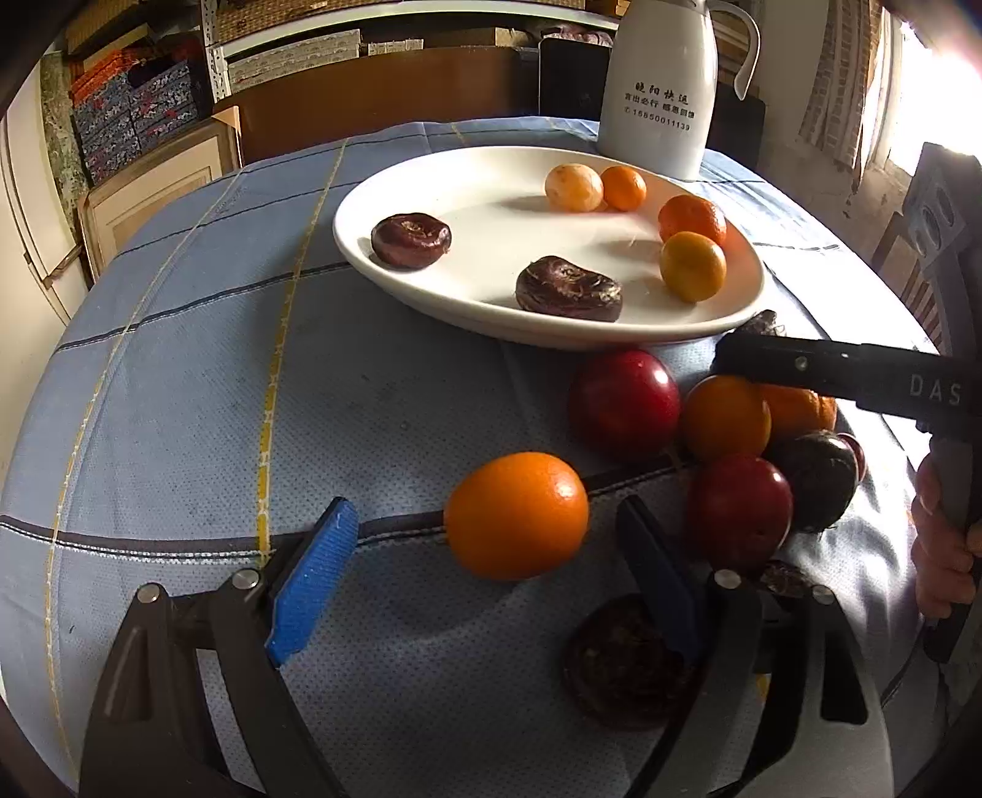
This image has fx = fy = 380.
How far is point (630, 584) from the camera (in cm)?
10.6
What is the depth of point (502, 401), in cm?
15.0
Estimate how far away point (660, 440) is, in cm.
11.6
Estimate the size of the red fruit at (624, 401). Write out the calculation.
Actual size ≈ 3.7 cm
Edges: (624, 350), (624, 461)
Apparent size = 461 − 350 = 111 px
